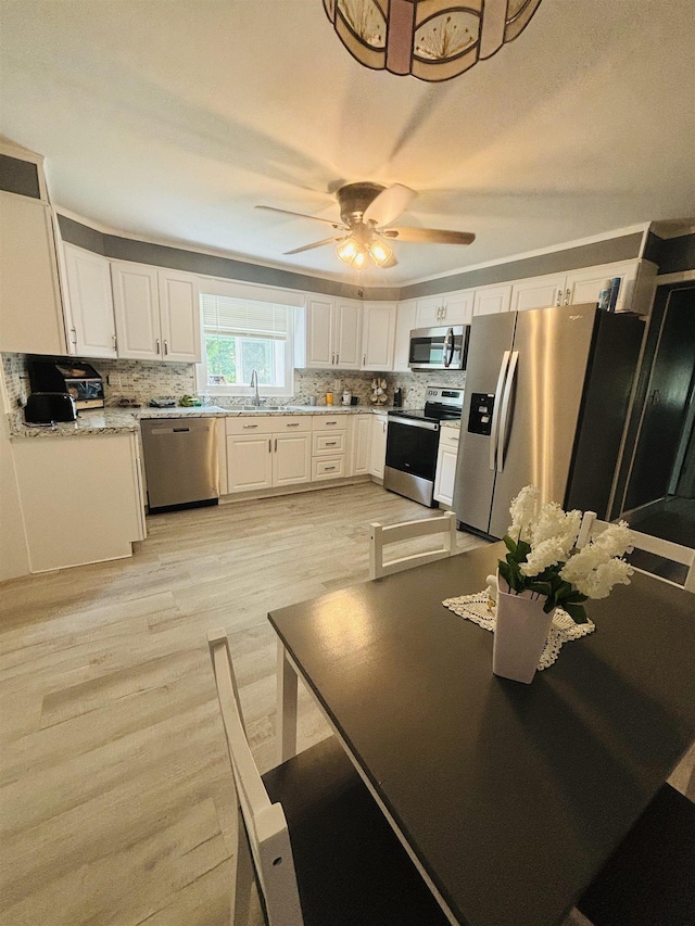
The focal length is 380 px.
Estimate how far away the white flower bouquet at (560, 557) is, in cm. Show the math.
Opposite edges: (504, 535), (628, 583)
Actual span ≈ 26.5 cm
Apparent span = √((628 − 504)² + (583 − 535)²) = 133 px
Distance = focal length × actual span ÷ apparent span = 380 × 26.5 ÷ 133 = 75.7 cm
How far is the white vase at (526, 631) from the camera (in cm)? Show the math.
Opposite edges: (527, 591), (520, 683)
Actual span ≈ 19.7 cm
Apparent span = √((527 − 520)² + (683 − 591)²) = 92 px
Distance = focal length × actual span ÷ apparent span = 380 × 19.7 ÷ 92 = 81.4 cm
